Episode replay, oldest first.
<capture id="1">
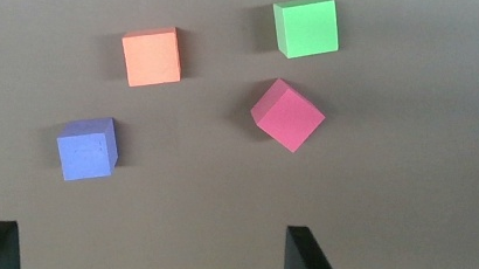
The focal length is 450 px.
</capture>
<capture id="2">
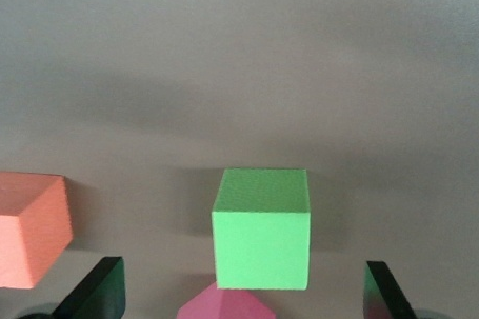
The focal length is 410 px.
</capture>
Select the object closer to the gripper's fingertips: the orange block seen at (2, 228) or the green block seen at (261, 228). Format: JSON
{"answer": "green block"}
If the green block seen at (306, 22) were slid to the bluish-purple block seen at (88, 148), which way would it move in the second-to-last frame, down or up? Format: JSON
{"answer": "down"}
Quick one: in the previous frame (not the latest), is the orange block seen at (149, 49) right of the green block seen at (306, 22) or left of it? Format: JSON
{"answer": "left"}
